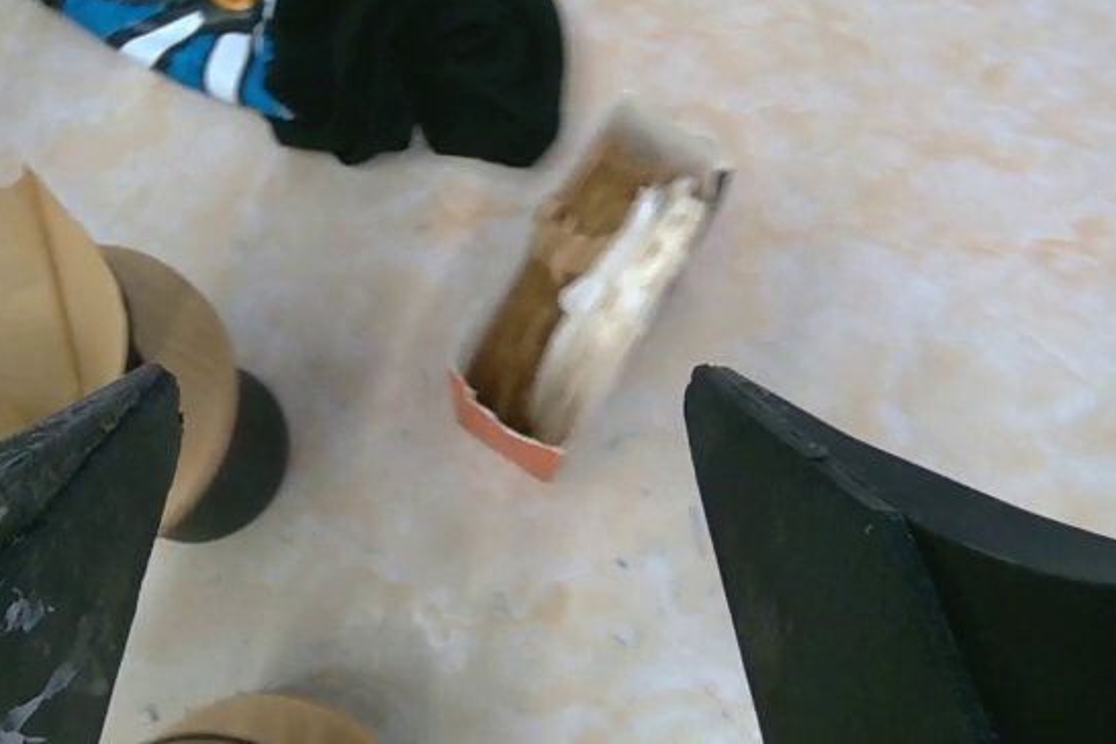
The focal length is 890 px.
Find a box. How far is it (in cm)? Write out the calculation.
Position in the image: (620, 227)
Endpoints: (529, 251), (649, 324)
Apparent size = sqrt((649 - 529)**2 + (324 - 251)**2) = 140 px
Actual size ~ 5.6 cm
Depth = focal length * actual size / apparent size = 890 * 5.6 / 140 = 35.6 cm
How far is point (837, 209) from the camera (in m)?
0.471
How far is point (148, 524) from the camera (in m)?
0.133
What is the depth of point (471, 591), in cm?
42.0
